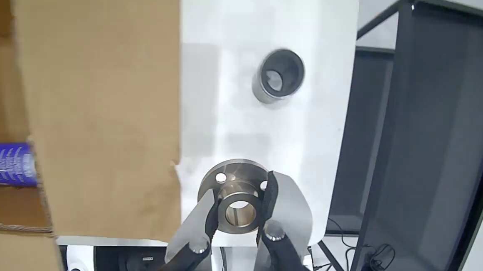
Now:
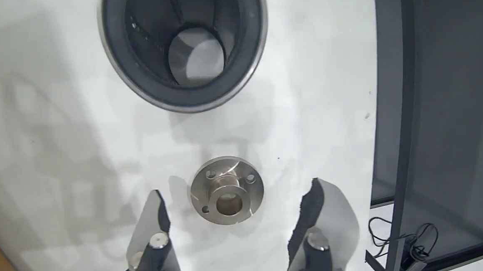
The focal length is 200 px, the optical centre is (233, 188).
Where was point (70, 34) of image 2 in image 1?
[222, 60]
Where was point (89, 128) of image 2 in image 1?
[212, 101]
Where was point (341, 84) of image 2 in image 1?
[328, 113]
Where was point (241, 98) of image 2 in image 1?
[283, 108]
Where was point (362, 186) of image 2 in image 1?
[331, 168]
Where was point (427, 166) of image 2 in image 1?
[390, 196]
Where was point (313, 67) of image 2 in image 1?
[317, 103]
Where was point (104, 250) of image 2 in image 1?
[186, 167]
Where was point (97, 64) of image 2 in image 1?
[228, 76]
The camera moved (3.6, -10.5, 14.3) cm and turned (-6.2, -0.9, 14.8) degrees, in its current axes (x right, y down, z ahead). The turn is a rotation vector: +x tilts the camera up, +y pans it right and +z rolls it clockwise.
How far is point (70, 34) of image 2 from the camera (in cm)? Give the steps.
Same point in image 1: (222, 60)
Lens distortion: too large to triangulate
Estimated depth: about 10.7 cm
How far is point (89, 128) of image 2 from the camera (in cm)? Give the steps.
Same point in image 1: (212, 101)
Lens distortion: too large to triangulate
Estimated depth: about 13.0 cm
